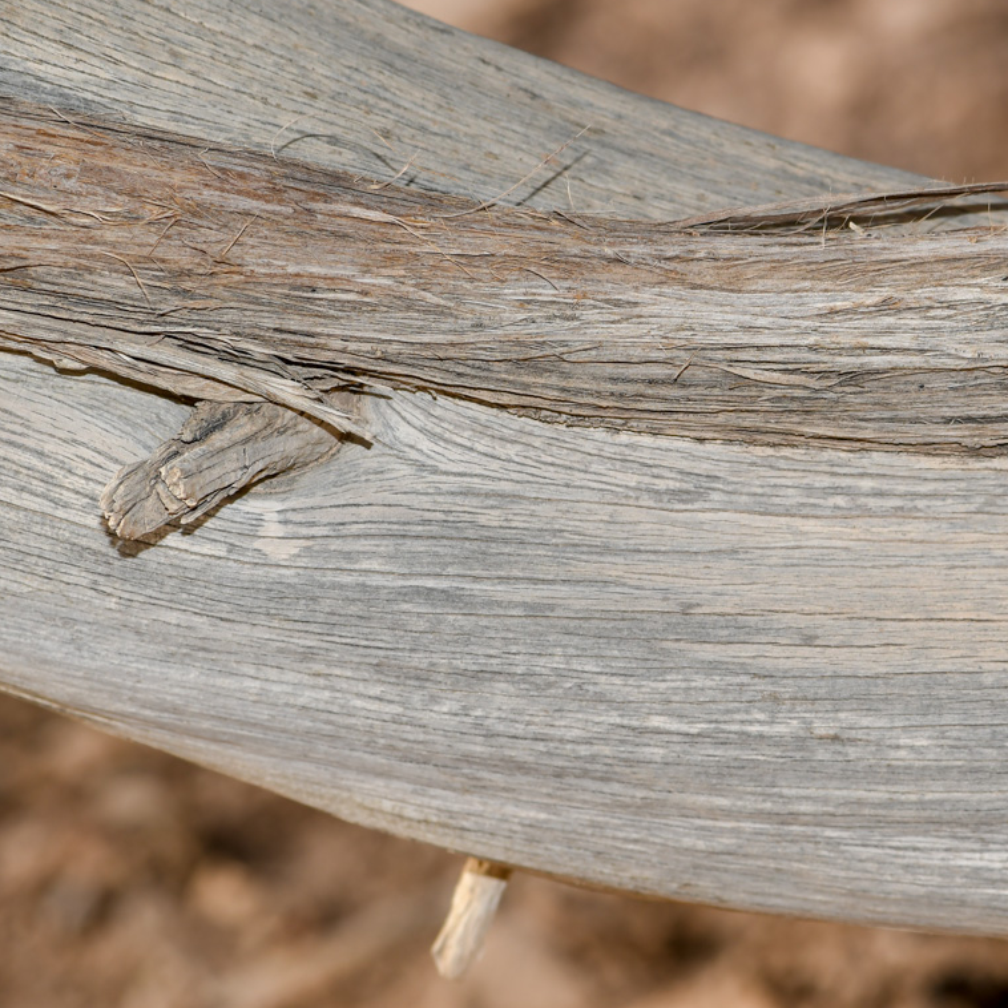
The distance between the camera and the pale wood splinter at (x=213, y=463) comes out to 15.4 cm.
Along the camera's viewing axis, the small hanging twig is 18.4 cm out.
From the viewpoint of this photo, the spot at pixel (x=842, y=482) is 16.2 cm away.
